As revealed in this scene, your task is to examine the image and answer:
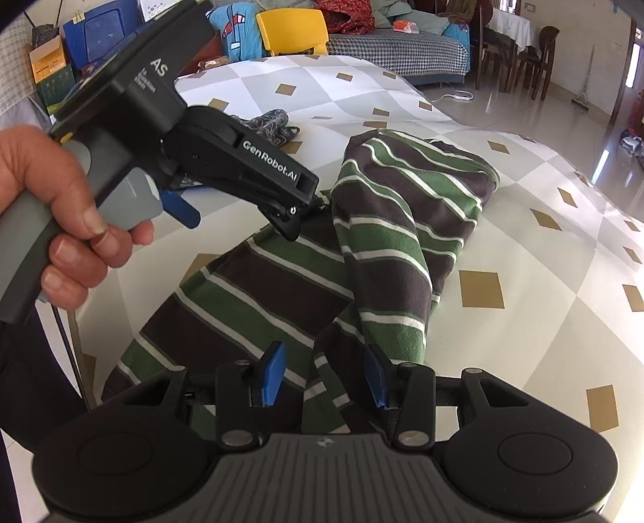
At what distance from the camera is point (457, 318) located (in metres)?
0.230

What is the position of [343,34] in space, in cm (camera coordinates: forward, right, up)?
(101.6, 9.1, 110.5)

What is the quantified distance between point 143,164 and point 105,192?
2.7 cm

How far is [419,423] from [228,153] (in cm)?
13.3

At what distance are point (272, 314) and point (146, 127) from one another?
6.41 inches

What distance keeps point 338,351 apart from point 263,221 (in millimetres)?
174

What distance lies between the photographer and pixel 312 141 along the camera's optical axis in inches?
17.26

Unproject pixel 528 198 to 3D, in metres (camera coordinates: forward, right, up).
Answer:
(0.373, 0.316, 0.125)

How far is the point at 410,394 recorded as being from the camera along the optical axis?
7.5cm

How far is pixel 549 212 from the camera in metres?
0.346

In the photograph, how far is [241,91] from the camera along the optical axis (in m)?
0.625

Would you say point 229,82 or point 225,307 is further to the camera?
point 229,82

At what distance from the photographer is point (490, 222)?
30.8 cm

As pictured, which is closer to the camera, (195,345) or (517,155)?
(195,345)

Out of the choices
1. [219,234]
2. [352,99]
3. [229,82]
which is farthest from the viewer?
[352,99]

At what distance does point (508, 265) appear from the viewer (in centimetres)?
26.7

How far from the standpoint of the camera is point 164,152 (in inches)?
5.21

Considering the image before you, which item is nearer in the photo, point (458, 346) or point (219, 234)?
point (458, 346)

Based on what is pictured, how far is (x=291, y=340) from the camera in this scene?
0.217m

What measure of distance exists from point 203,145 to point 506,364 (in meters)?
0.255

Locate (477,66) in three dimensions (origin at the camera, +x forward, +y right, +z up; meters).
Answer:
(1.615, 1.161, 1.608)

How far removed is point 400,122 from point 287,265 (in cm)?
43.4

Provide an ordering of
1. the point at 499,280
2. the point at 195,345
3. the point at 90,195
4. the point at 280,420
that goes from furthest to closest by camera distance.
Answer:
the point at 499,280
the point at 195,345
the point at 280,420
the point at 90,195
